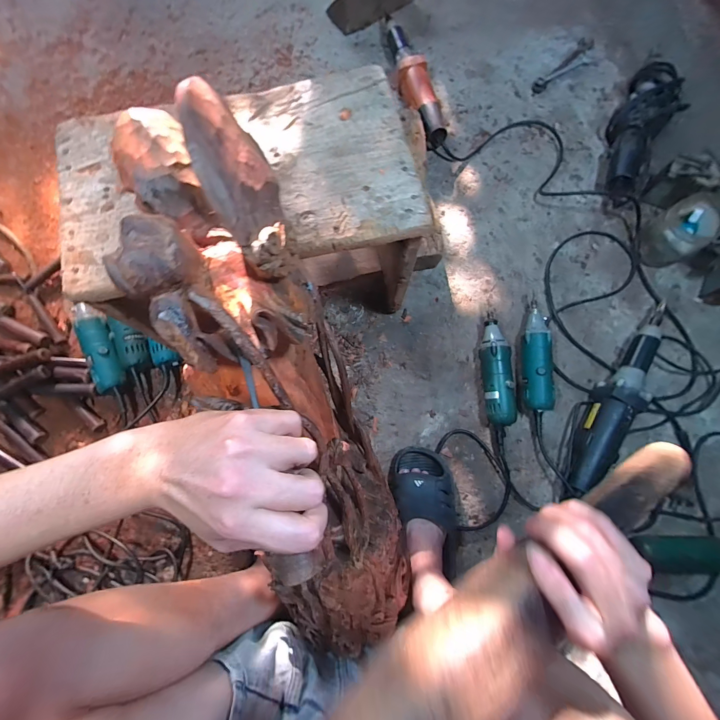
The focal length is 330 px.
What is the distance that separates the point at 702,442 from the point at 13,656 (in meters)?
0.961

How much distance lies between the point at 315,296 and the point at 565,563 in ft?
1.052

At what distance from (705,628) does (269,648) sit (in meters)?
0.766

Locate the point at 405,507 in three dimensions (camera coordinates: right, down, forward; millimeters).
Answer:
(76, 244, 550)

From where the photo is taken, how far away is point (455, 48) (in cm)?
80.2

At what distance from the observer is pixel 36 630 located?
0.730 ft

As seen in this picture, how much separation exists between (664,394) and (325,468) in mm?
718

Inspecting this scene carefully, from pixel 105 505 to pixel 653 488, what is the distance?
0.419 meters

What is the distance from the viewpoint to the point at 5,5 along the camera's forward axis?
84.5 centimetres

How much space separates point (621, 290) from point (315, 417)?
2.259ft

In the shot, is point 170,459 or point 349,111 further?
point 349,111

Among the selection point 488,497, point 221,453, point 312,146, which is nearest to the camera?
point 221,453

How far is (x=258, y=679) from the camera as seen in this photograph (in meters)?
0.344

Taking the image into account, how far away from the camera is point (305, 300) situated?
33.6cm

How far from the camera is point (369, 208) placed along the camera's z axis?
0.388 metres

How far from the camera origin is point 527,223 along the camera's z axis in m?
0.708

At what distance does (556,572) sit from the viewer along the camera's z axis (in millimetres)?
211

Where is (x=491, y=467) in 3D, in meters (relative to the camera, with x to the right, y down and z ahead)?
(0.247, 0.202, 0.626)

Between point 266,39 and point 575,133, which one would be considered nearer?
point 575,133

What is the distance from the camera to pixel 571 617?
0.648ft

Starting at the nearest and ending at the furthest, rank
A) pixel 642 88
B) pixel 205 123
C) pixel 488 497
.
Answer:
1. pixel 205 123
2. pixel 488 497
3. pixel 642 88

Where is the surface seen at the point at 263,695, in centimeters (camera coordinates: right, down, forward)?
(-9.8, 34.2, 34.0)

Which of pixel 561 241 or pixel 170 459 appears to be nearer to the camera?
pixel 170 459
